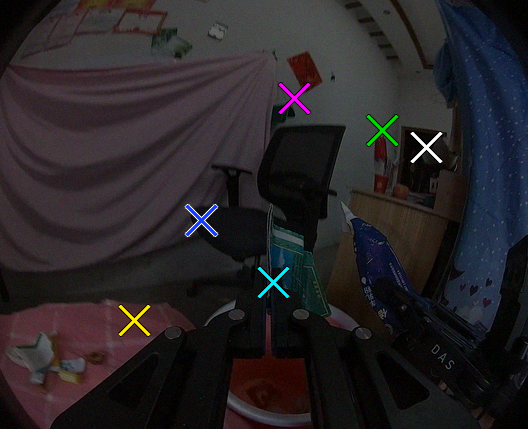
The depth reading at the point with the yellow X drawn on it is 23.7 centimetres.
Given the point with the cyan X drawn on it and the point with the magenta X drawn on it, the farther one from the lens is the point with the magenta X drawn on it.
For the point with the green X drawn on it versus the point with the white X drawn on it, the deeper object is the point with the green X drawn on it.
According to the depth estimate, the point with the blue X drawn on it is 77.9 centimetres from the camera.
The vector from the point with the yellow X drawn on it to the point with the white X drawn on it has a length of 163.4 centimetres.
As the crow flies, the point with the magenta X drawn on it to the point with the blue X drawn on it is 111.2 centimetres.
